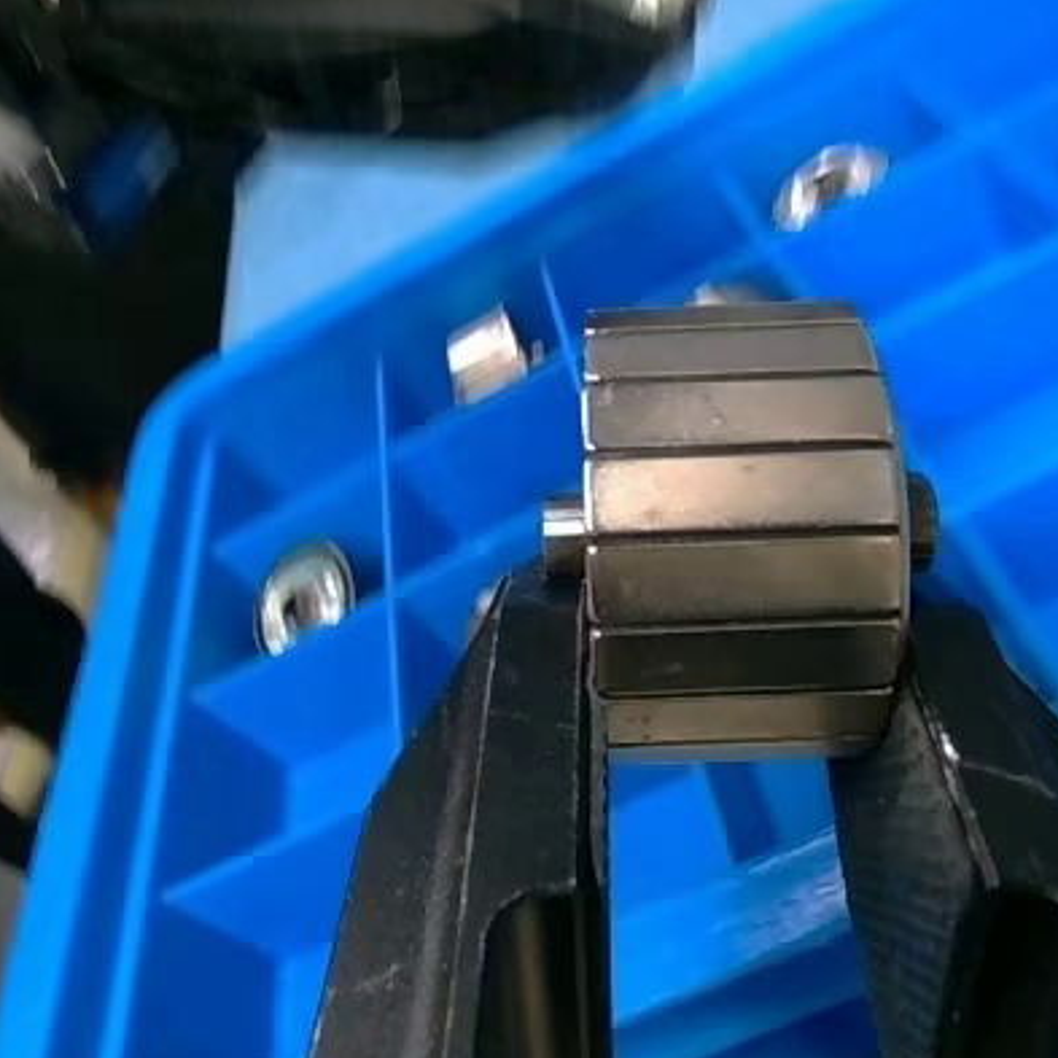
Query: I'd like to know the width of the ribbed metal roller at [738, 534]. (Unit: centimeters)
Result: Maybe 3.0 centimetres.
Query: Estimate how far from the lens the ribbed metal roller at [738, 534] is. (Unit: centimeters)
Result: That's 7.7 centimetres.
